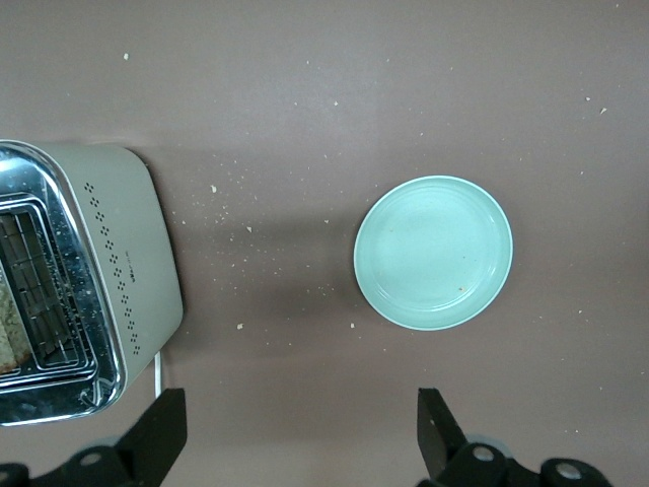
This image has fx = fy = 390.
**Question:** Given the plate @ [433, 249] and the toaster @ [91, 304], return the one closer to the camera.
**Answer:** toaster

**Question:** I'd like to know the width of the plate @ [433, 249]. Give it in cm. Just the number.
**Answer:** 20.0

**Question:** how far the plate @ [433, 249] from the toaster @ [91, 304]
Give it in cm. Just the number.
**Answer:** 38.0

